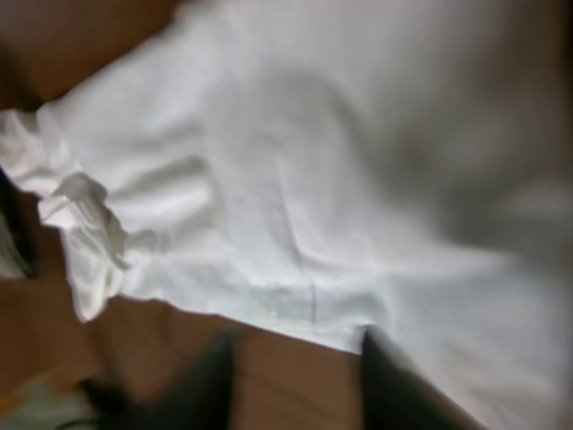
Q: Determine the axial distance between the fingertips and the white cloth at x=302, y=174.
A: Still 7.5 cm.
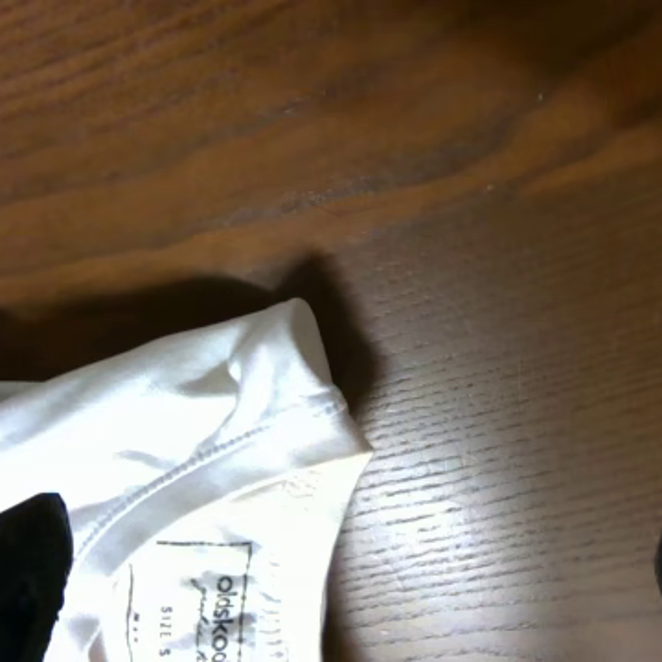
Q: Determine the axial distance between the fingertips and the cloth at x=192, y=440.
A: Still 7.9 cm.
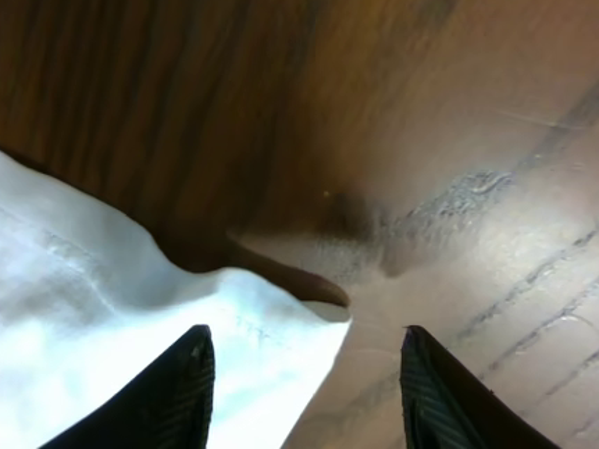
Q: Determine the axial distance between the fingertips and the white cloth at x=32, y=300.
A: Still 2.6 cm.
